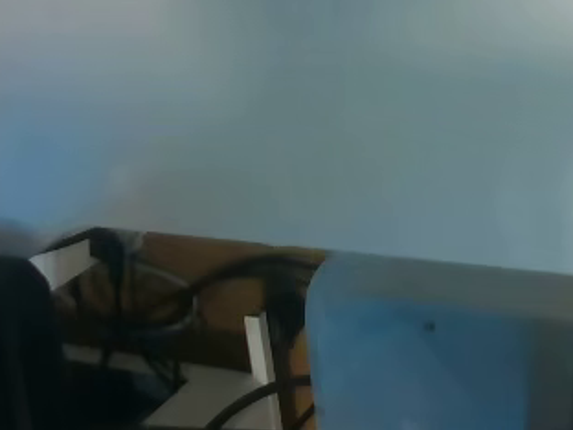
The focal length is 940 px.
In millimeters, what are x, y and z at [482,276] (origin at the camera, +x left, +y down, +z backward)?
(-81, 26, -389)

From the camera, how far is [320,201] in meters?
0.426

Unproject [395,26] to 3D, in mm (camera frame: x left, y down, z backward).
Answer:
(-44, -76, -374)

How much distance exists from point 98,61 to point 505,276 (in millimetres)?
228

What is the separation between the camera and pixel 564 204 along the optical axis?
1.175 feet

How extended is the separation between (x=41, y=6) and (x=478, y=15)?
9.38 inches

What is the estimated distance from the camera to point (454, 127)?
0.375 m

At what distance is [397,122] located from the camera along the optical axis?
1.276 feet

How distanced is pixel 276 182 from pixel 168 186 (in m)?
0.066

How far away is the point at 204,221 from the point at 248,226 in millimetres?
27

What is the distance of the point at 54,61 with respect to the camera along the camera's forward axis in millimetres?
492

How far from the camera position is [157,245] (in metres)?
0.499

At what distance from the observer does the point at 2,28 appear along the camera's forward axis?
0.505 meters

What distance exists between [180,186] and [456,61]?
0.544 feet

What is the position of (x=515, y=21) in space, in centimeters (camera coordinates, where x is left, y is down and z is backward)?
(-8.6, -7.3, -34.4)

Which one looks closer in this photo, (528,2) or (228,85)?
(528,2)

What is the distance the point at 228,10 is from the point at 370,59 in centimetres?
7.4

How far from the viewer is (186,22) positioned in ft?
1.429

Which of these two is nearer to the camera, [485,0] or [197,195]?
[485,0]

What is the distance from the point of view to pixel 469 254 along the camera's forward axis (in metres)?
0.391

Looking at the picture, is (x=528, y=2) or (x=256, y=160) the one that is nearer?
(x=528, y=2)
